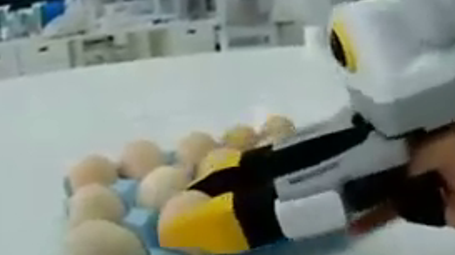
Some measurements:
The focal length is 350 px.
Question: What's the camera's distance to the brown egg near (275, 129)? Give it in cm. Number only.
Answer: 33.7

